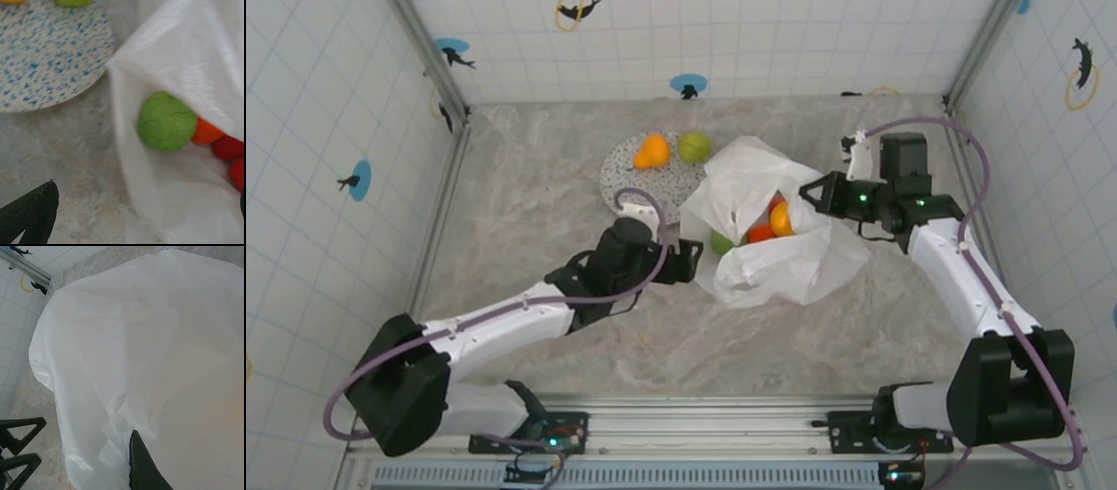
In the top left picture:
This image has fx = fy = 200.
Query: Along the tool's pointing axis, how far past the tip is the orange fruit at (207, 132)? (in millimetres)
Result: 148 mm
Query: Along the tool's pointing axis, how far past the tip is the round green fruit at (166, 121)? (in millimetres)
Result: 115 mm
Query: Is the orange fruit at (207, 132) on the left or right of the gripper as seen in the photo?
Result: Right
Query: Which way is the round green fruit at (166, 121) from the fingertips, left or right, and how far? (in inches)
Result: Right: 0.7 in
